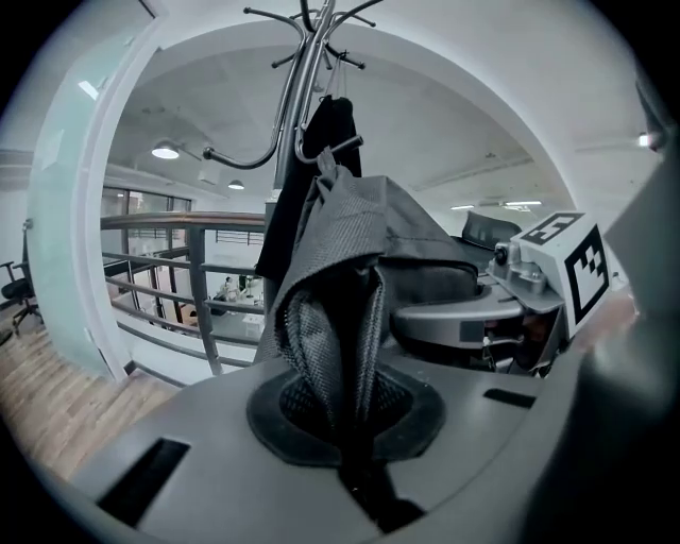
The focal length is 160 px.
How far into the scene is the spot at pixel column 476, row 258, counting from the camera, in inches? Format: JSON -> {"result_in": 23}
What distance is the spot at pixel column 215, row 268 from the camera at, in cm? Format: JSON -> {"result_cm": 59}
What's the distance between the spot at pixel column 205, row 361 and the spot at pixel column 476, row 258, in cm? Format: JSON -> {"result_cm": 150}
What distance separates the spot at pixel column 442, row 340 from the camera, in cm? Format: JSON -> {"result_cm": 10}
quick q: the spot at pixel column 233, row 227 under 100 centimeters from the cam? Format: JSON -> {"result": true}
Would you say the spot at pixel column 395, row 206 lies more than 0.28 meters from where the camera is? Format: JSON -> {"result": false}
